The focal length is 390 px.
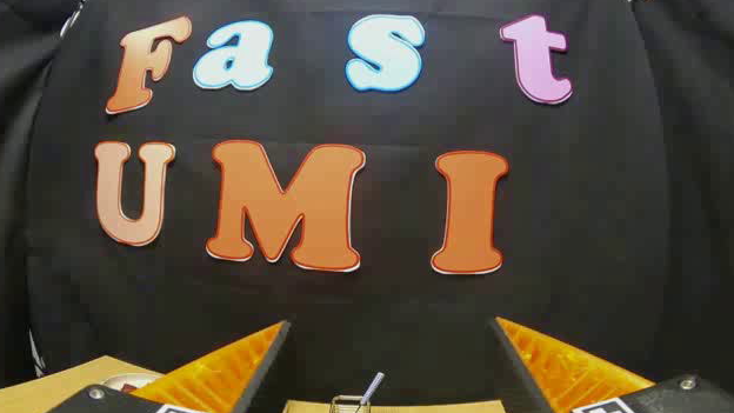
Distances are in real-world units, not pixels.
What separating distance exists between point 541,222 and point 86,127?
3.898 feet

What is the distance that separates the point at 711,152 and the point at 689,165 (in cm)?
7.6

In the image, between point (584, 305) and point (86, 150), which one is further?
point (86, 150)

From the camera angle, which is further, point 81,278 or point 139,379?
point 81,278

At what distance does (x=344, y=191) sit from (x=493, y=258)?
33.4cm

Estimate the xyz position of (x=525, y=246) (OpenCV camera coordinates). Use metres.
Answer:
(0.319, 0.099, 0.736)

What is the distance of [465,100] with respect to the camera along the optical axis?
0.780 m

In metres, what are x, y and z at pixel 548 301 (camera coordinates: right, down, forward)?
(0.372, 0.237, 0.720)

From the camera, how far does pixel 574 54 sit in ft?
2.611

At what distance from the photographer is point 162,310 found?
79.6 centimetres

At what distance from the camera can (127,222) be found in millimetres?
810

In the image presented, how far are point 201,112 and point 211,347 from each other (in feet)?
2.032

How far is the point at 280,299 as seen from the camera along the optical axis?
759mm

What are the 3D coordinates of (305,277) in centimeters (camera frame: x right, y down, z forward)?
(-12.4, 16.3, 75.5)

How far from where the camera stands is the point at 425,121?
0.775 metres

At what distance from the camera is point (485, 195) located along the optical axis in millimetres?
748

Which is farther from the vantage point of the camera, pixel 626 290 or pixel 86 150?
pixel 86 150

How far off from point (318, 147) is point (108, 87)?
68.0 centimetres

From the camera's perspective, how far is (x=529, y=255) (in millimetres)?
733

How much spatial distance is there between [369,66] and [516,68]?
1.129 ft

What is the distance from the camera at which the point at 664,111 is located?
78.5cm
